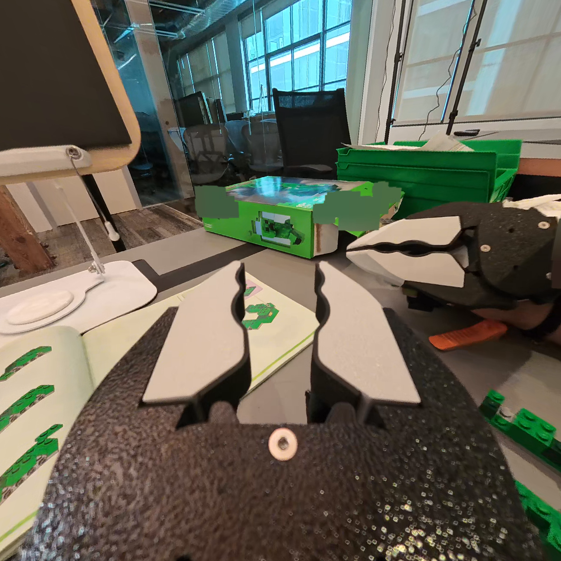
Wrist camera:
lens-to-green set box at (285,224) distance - 36.1 cm.
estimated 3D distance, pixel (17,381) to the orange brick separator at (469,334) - 37.4 cm.
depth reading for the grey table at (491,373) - 19.0 cm.
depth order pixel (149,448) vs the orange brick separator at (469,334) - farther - The orange brick separator at (469,334).
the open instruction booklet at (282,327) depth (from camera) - 24.4 cm.
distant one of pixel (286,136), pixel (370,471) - Pixel (286,136).
